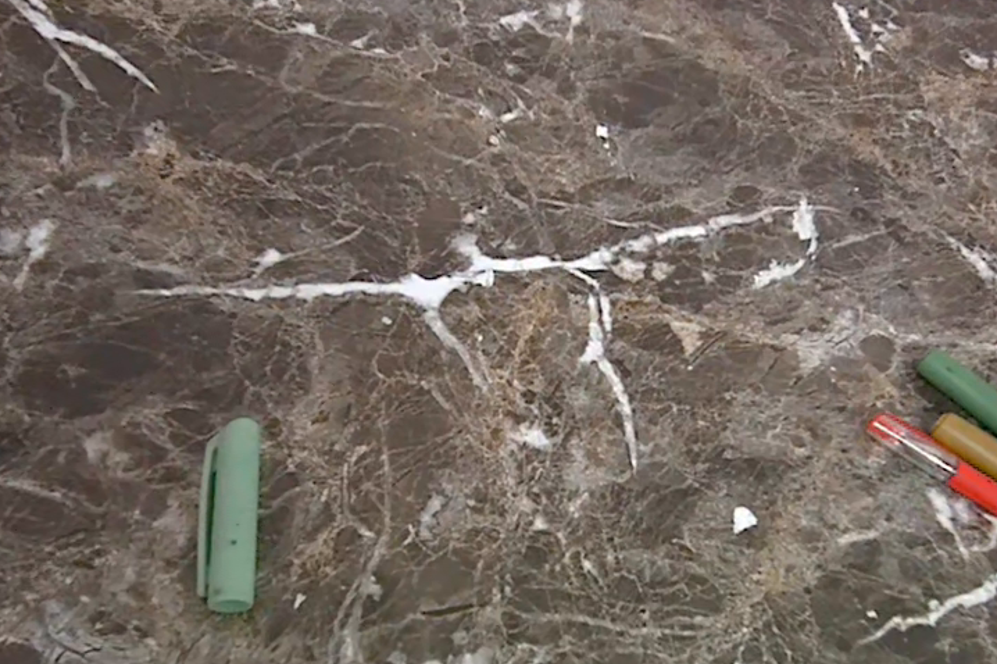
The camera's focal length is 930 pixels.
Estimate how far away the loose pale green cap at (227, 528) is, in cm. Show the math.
Actual size: about 5.9 cm
Edge pixels: (224, 614), (233, 420)
Apparent size = sqrt((233 - 224)^2 + (614 - 420)^2) = 194 px
Distance = focal length * actual size / apparent size = 930 * 5.9 / 194 = 28.3 cm
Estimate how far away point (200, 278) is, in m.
0.335
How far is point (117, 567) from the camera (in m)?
0.286
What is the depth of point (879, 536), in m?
0.353
